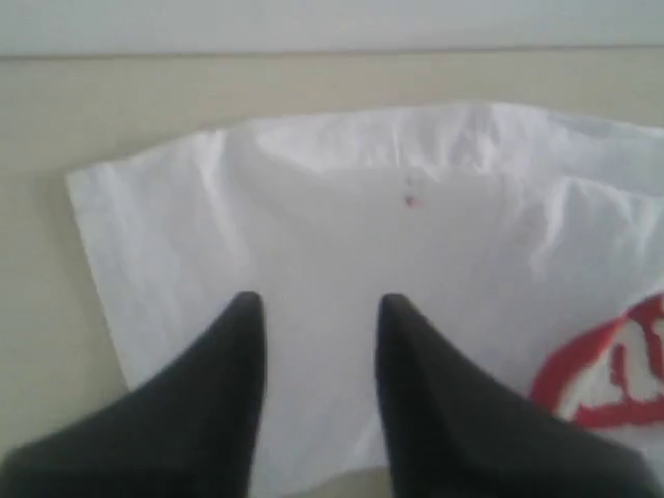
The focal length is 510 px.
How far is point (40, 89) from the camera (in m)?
0.26
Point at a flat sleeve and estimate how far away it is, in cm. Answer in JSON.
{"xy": [363, 208], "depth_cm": 27.8}
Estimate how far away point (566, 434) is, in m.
0.07
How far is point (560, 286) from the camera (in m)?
0.29
